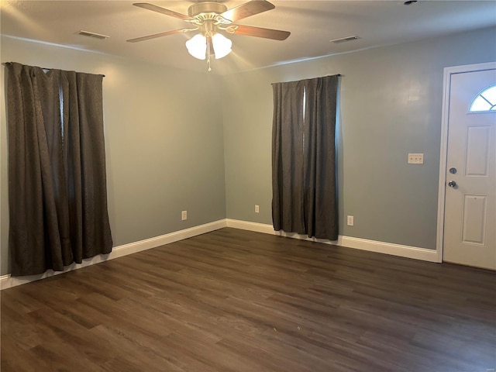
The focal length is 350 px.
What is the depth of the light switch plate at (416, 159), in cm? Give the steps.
Opposite edges: (407, 158), (423, 158)
Real size ≈ 18.1 cm
Apparent size = 423 - 407 = 16 px
Distance from the camera = focal length * real size / apparent size = 350 * 18.1 / 16 = 395.9 cm
